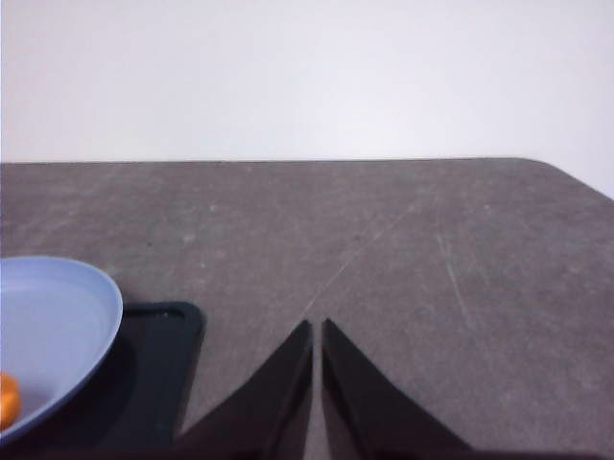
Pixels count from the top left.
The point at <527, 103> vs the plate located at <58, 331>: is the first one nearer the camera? no
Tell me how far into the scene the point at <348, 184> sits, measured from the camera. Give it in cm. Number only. 63.4
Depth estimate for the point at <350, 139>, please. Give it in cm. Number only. 72.3
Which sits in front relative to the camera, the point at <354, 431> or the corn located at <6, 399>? point at <354, 431>
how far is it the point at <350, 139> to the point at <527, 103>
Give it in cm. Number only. 29.2
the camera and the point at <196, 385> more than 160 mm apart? yes
